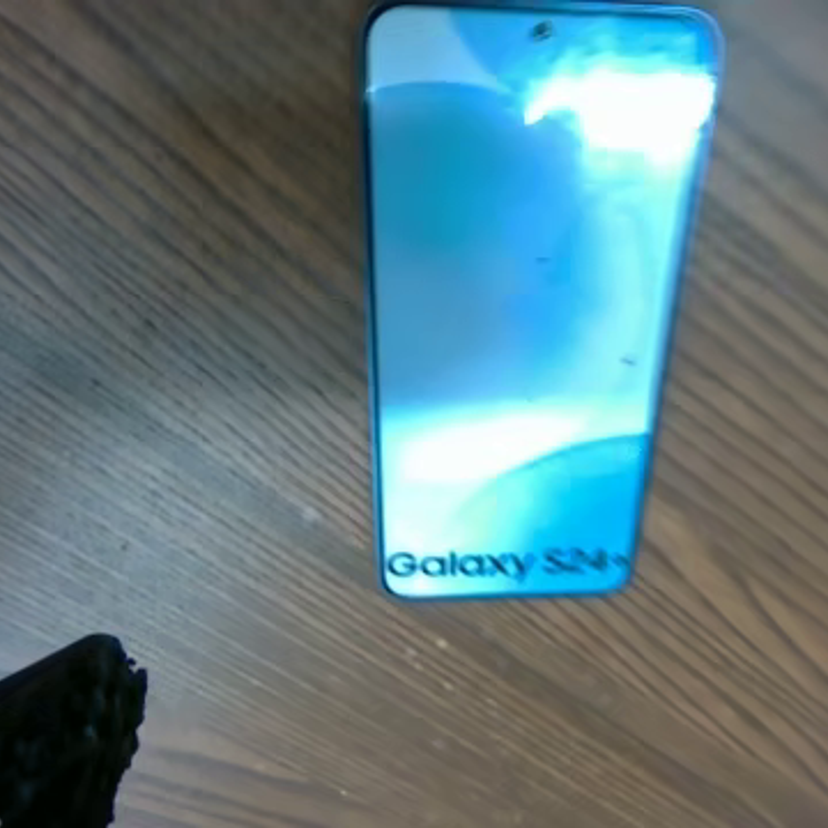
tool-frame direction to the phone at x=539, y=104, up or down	up
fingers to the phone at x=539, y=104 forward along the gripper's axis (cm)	10.2
